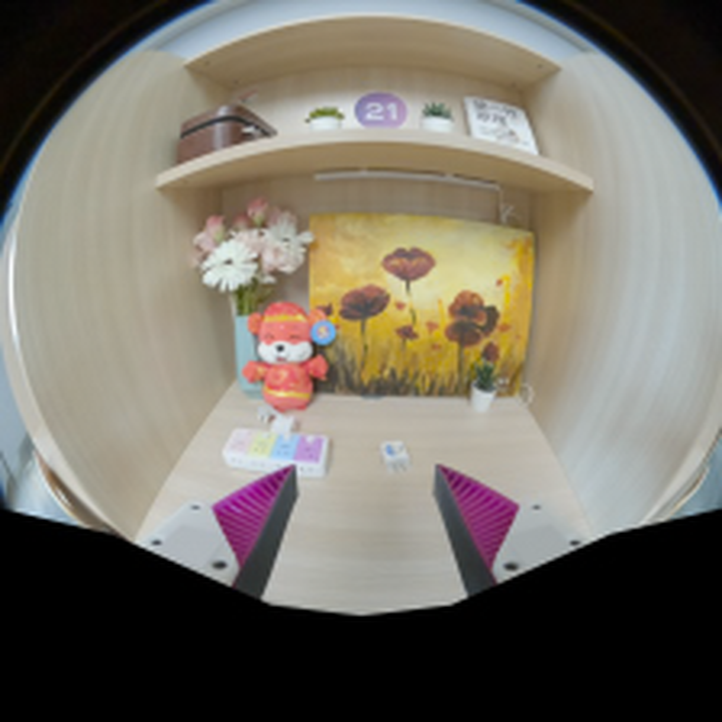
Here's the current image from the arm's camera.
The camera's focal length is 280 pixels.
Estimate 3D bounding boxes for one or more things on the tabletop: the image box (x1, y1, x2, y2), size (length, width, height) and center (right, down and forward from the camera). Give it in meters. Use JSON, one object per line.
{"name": "small white box", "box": [380, 442, 409, 474], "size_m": [0.043, 0.042, 0.023], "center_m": [0.057, 0.166, 0.465]}

